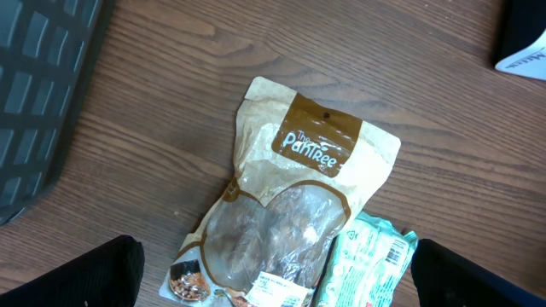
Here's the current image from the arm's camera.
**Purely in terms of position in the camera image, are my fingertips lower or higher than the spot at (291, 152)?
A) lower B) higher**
A

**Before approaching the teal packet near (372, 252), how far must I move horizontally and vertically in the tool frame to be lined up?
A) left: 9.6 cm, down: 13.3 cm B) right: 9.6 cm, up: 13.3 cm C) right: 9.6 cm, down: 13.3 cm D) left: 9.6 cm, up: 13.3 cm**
C

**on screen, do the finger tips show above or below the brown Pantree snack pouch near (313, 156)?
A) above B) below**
B

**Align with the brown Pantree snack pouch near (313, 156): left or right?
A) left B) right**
B

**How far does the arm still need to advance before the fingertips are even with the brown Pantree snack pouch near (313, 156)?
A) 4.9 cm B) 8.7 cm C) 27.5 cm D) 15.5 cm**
D

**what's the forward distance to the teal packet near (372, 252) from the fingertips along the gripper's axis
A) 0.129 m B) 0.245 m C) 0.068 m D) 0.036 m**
A

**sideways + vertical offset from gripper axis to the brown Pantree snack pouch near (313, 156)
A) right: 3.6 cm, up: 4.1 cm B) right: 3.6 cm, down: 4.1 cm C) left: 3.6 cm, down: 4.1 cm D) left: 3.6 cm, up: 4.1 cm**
B

